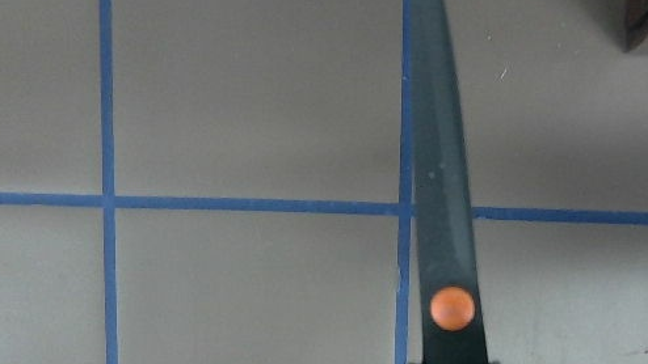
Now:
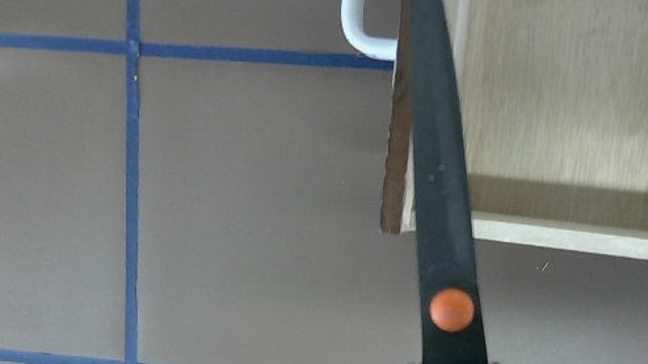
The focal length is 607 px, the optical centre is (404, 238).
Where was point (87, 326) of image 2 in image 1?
[65, 163]
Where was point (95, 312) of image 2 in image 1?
[73, 148]
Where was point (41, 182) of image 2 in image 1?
[19, 27]
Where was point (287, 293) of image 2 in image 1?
[256, 118]
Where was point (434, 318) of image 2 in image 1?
moved
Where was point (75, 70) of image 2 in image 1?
out of view
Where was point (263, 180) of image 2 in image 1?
[229, 11]
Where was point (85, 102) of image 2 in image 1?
out of view
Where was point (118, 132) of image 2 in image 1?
out of view
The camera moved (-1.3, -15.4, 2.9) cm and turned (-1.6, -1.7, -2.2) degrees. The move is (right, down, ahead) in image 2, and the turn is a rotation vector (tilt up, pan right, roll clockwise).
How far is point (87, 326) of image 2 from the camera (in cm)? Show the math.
Same point in image 1: (65, 163)
Lens distortion: small
Corrected for the turn = (65, 163) rotated by (1.6, 1.7, 2.2) degrees = (90, 135)
Shift in y = 135 - 326 = -191 px
Pixels from centre = 135 - 238 = -103 px
Depth = (focal length × move down - pixels from centre × move ahead) / shift = (607 × (-15.4) - (-103) × 2.9) / (-191) = (-9347.8 - (-298.7)) / (-191) = -9049.1 / (-191) = 47.4 cm
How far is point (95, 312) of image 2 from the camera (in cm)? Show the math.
Same point in image 1: (73, 148)
Lens distortion: small
Corrected for the turn = (73, 148) rotated by (1.6, 1.7, 2.2) degrees = (98, 120)
Shift in y = 120 - 312 = -192 px
Pixels from centre = 120 - 238 = -118 px
Depth = (focal length × move down - pixels from centre × move ahead) / shift = (607 × (-15.4) - (-118) × 2.9) / (-192) = (-9347.8 - (-342.2)) / (-192) = -9005.6 / (-192) = 46.9 cm
